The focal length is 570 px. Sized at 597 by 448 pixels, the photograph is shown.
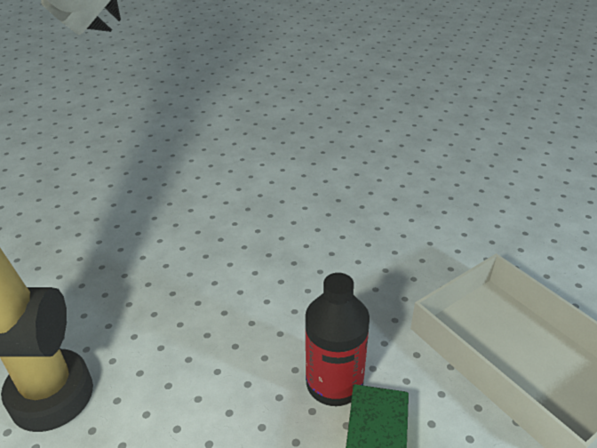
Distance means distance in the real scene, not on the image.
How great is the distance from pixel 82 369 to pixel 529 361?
20.25 inches

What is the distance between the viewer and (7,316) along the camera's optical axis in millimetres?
517

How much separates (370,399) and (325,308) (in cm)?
11.8

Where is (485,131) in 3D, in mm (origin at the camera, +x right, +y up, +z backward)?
(358, 178, -1087)

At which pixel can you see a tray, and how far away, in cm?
(537, 355), 67.6 cm

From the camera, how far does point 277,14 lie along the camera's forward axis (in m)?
1.60

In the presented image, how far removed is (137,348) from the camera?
2.283 feet

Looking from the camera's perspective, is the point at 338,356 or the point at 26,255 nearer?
the point at 338,356

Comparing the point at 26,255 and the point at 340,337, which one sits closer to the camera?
the point at 340,337

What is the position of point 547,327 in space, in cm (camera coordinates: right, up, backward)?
(31.1, -12.9, -70.8)

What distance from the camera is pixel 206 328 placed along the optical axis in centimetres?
71.9

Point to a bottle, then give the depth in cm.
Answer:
[336, 341], 55.9 cm

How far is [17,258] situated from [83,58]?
0.73 m

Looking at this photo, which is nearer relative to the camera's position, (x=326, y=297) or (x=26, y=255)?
(x=326, y=297)

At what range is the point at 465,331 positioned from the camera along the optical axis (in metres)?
0.71

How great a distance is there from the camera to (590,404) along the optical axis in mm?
623

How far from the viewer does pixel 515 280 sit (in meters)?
0.73

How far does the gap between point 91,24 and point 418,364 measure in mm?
633

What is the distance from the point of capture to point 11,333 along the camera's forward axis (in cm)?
52.8
